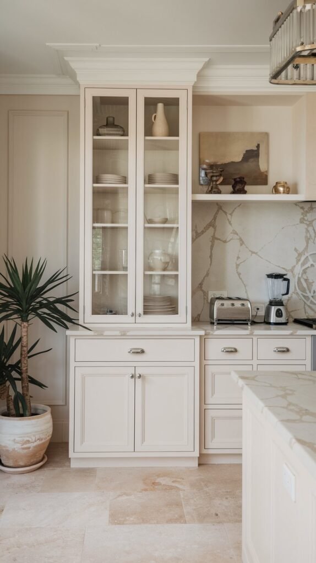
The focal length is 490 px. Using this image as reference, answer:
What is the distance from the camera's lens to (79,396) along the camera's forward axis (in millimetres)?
3180

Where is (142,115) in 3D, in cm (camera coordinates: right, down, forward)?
(-11, -112, 328)

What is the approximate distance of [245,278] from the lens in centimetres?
376

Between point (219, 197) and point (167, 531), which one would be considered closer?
point (167, 531)

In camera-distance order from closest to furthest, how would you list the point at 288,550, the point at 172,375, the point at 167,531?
the point at 288,550
the point at 167,531
the point at 172,375

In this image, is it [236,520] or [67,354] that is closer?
[236,520]

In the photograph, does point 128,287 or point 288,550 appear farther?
point 128,287

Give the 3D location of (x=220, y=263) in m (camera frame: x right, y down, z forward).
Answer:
(0.48, -0.14, 3.75)

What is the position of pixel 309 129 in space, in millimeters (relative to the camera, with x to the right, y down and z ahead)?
(1056, -1064, 3404)

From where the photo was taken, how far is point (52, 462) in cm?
329

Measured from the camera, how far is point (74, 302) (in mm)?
3680

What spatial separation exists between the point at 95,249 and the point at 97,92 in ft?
3.44

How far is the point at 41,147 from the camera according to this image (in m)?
3.67

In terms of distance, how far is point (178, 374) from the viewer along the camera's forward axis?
322 centimetres

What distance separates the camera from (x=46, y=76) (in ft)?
11.7

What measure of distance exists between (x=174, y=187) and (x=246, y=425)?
182 centimetres

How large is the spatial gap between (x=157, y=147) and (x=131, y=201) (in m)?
0.41

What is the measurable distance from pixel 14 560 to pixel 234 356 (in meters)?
1.76

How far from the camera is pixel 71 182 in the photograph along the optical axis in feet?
12.1

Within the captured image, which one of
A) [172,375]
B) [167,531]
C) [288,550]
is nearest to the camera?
[288,550]

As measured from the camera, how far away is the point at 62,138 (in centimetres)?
367

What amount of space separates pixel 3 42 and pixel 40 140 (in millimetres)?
777

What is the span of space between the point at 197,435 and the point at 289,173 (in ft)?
6.79
